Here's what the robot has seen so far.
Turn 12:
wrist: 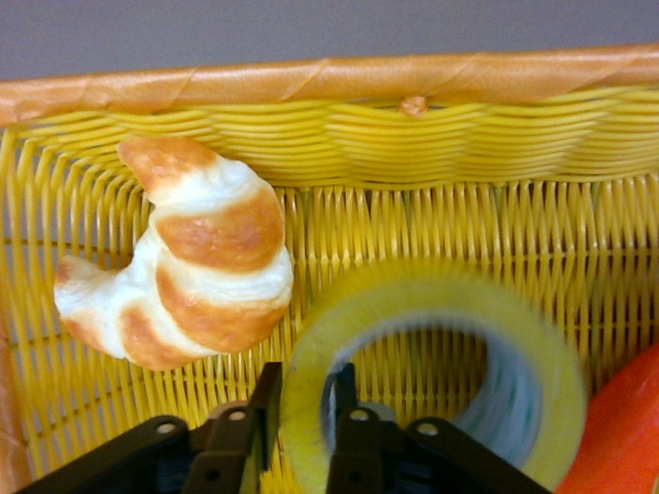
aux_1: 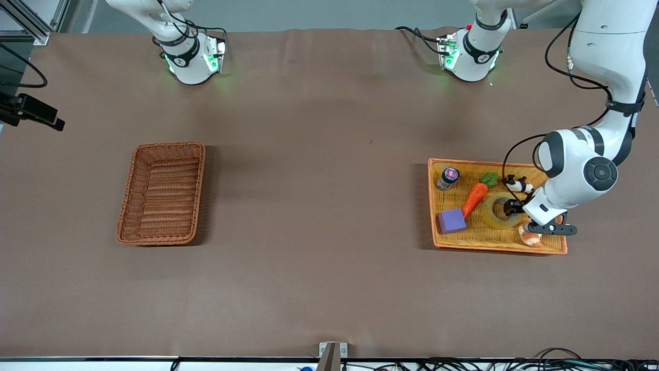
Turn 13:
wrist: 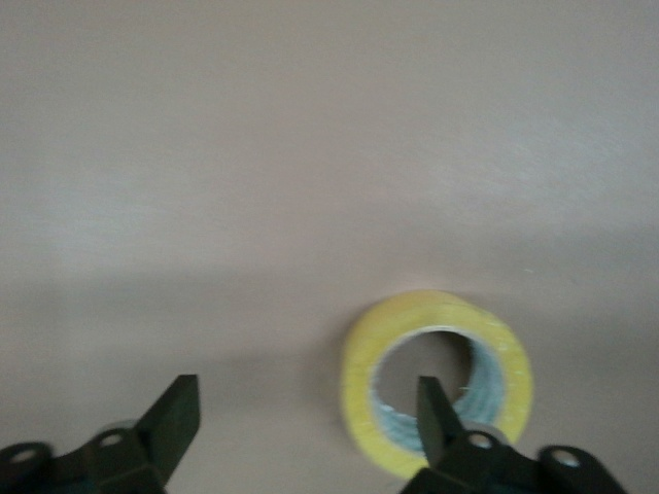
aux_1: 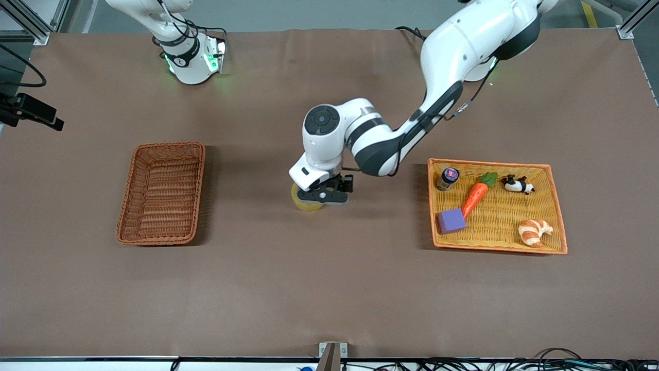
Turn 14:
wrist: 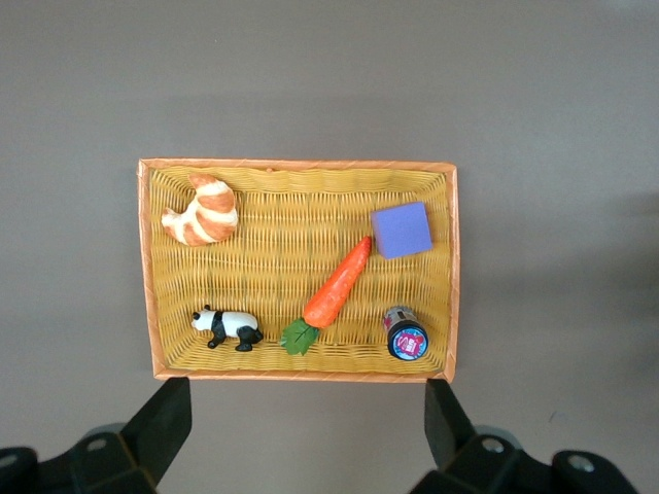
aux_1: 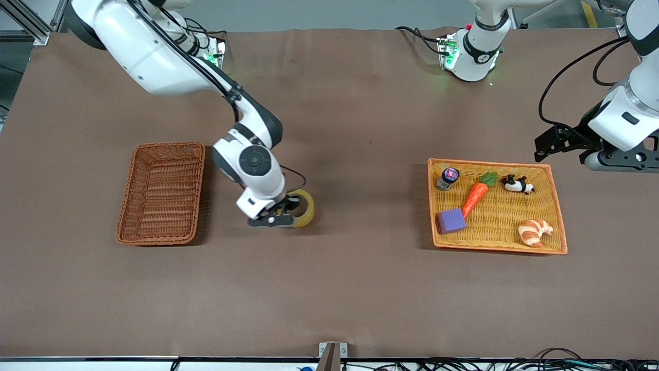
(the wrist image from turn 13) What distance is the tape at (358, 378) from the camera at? I'd estimate 227 mm.
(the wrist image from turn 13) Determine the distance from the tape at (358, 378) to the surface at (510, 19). The distance is about 253 mm.
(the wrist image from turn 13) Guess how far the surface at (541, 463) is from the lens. About 98 mm.
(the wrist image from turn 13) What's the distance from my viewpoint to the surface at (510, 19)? Maybe 264 mm.
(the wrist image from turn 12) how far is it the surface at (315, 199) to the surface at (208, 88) 75 mm or so.
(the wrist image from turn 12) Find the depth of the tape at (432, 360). Approximately 196 mm.
